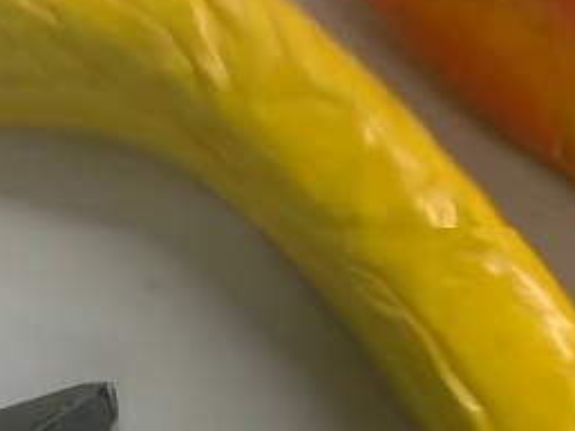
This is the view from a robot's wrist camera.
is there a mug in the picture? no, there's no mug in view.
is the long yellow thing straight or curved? it's curved, bending down toward the right.
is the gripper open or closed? can't really tell, since only one dark tip shows at the bottom left edge.
Let me know whether the banana seen at (338,231) is farther from the camera than 5 centimeters. Return JSON. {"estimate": true}
Looking at this photo, what's the depth of the surface at (372,266)? [centimeters] Round it. Return JSON. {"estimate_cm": 9}
distance from the banana seen at (338,231) to the surface at (542,41)? [centimeters] Round it. Return JSON. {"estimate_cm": 3}
